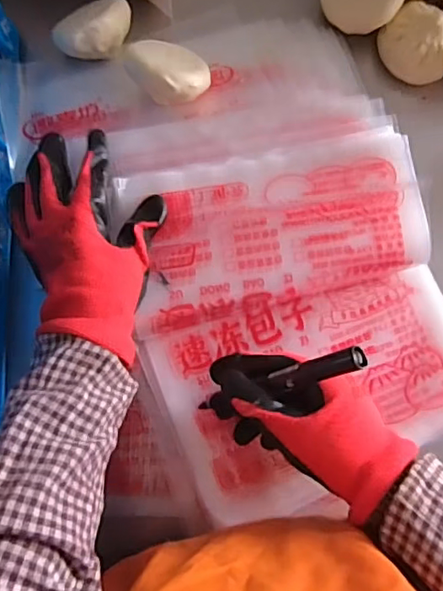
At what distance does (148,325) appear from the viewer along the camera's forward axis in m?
0.457

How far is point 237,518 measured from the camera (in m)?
0.469

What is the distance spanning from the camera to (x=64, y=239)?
409 millimetres

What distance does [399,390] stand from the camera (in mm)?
478

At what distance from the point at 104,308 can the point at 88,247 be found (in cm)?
4.7

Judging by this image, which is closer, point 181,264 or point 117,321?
point 117,321

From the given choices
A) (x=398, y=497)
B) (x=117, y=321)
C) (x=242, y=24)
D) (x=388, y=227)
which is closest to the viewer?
(x=398, y=497)

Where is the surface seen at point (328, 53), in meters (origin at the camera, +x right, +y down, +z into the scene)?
(0.104, -0.236, 0.509)

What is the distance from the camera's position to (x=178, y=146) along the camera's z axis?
480mm

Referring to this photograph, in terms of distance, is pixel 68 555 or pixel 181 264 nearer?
pixel 68 555

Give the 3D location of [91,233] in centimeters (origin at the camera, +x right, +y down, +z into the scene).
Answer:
(-9.7, -4.8, 40.9)

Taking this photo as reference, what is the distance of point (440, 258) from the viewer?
49.5 centimetres

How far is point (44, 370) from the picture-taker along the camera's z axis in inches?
14.68

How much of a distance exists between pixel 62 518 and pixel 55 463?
0.030 m

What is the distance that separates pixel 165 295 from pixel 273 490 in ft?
0.599

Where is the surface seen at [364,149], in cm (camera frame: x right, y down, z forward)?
(12.5, -12.9, 46.9)

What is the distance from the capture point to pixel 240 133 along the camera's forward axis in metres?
0.481

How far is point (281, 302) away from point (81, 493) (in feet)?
0.733

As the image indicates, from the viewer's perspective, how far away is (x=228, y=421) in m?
0.475

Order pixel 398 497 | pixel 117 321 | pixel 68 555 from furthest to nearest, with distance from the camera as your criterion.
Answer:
1. pixel 117 321
2. pixel 398 497
3. pixel 68 555

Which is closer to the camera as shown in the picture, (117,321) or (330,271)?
(117,321)

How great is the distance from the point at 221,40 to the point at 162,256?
0.237m

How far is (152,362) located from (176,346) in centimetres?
2.4
